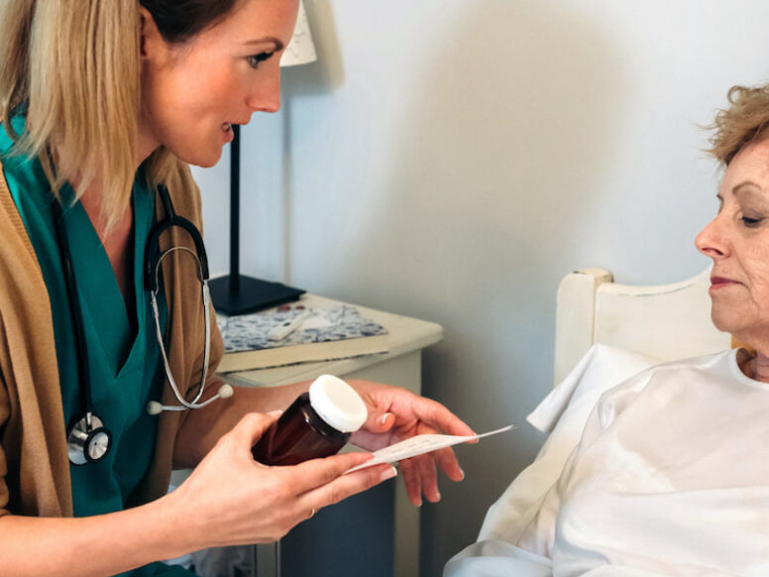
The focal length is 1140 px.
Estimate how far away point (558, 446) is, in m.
1.551
